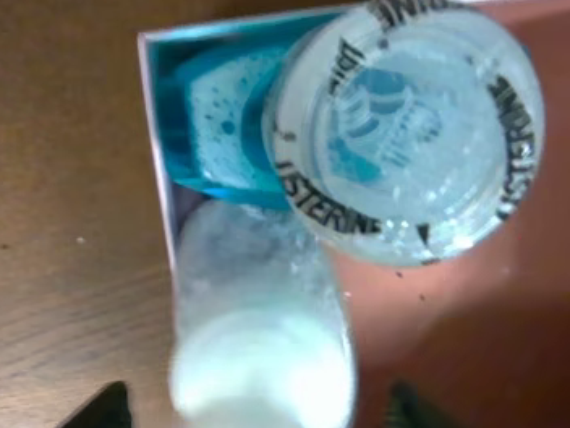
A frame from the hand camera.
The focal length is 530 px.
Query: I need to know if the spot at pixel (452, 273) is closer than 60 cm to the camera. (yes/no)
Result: Yes
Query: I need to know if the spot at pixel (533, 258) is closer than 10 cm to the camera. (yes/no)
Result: No
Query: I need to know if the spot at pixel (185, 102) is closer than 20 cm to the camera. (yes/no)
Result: Yes
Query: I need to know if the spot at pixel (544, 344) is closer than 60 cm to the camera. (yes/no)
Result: Yes
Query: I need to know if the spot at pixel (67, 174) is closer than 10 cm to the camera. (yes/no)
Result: No
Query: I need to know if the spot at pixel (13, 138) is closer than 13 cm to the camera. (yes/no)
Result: No
